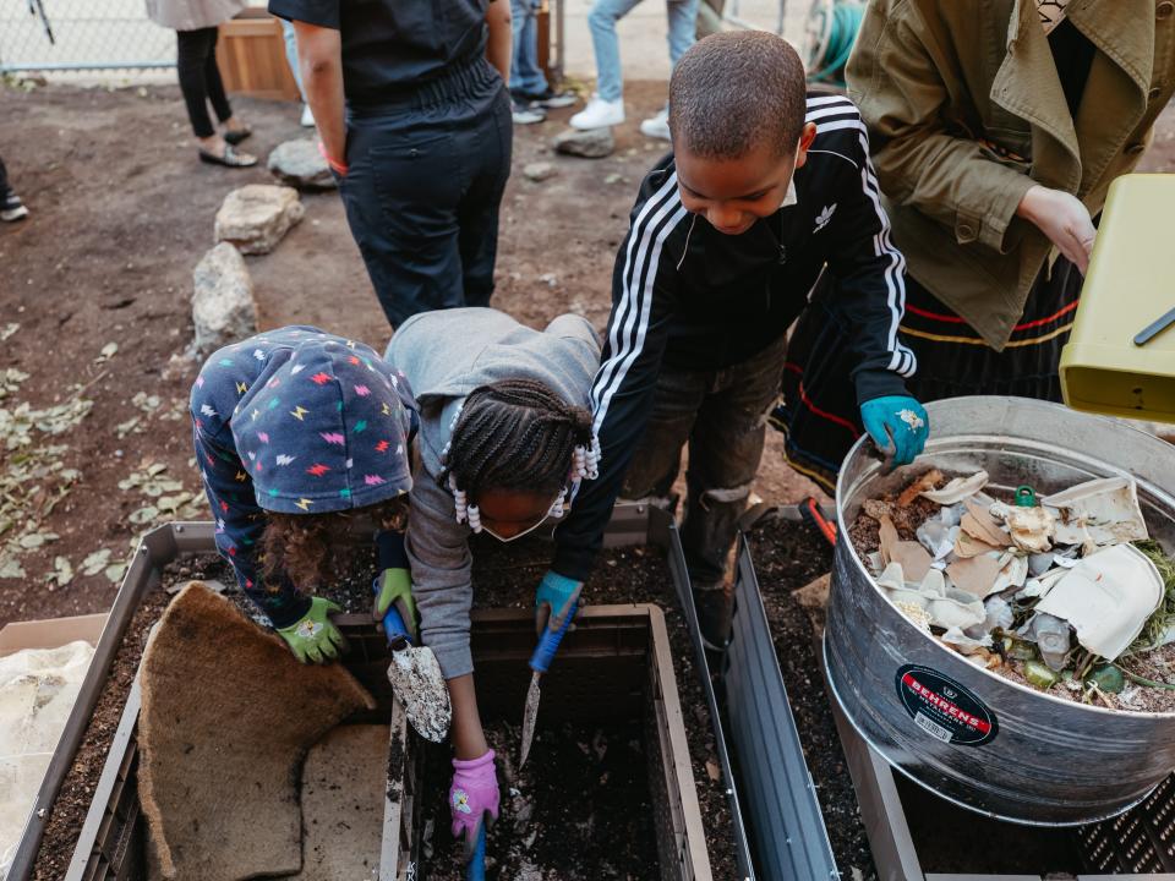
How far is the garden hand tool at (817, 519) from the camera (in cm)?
213.1
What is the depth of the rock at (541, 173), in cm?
528.9
